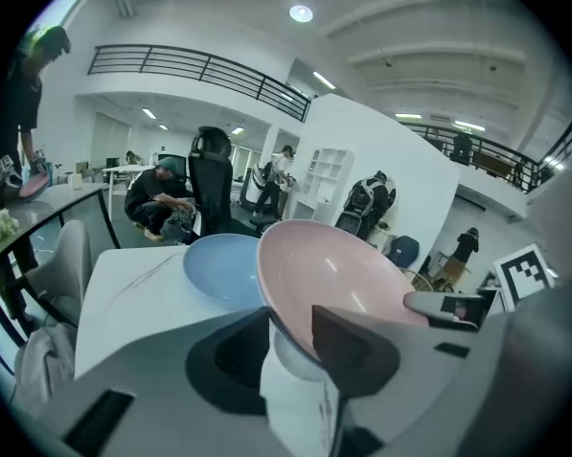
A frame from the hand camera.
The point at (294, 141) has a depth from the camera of 176 in.
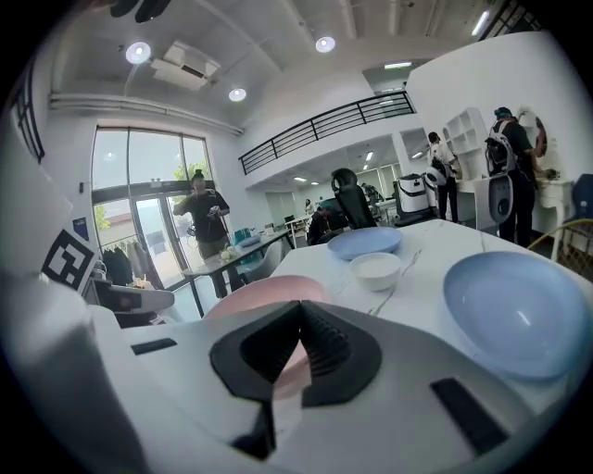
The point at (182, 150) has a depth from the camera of 125 in.
